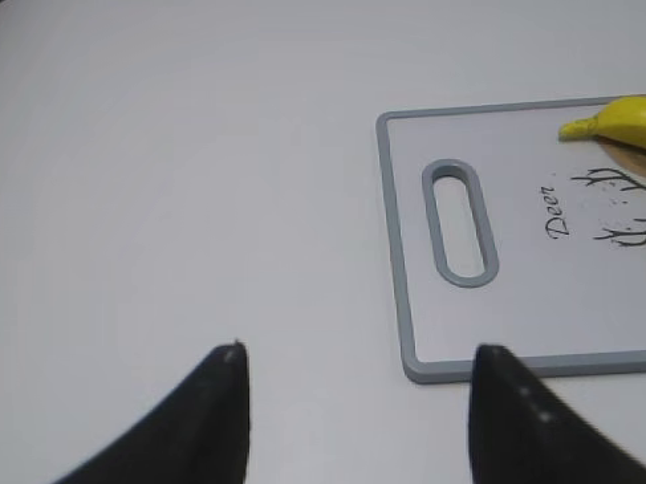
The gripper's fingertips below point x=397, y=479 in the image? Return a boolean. False.
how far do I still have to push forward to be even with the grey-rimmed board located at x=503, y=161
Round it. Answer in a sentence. The approach depth from the fingertips to the grey-rimmed board located at x=503, y=161 is about 36 centimetres.
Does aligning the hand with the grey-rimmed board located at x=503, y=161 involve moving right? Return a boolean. true
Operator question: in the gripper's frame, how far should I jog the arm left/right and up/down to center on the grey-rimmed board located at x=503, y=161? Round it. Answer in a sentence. To line the gripper up with the grey-rimmed board located at x=503, y=161 in its own frame, it should move 11 centimetres to the right and 5 centimetres down.
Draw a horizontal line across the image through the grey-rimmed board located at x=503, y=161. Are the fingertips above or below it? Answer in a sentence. In the image, the fingertips are below the grey-rimmed board located at x=503, y=161.
